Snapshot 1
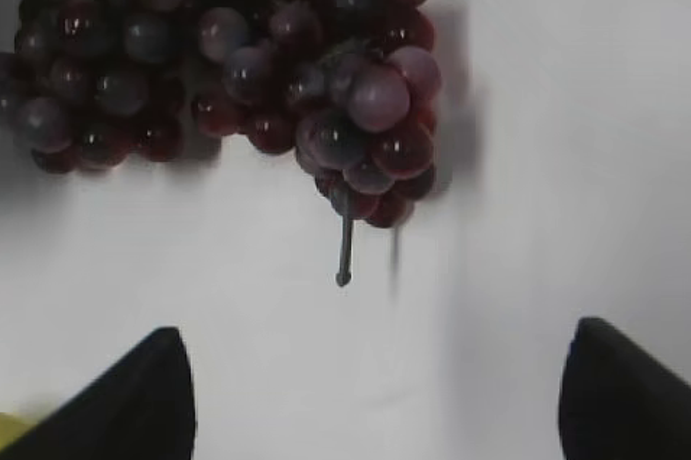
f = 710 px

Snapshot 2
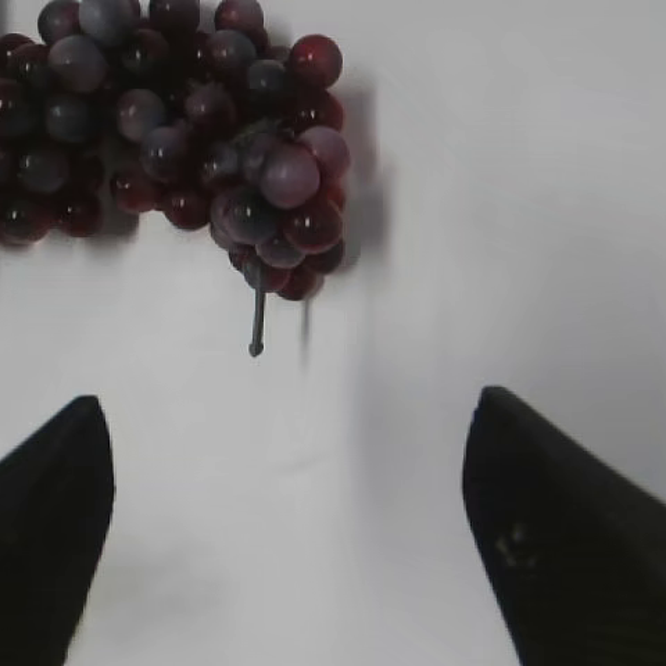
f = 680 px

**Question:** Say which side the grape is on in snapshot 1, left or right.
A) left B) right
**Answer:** A

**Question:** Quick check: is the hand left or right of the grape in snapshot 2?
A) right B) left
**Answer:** A

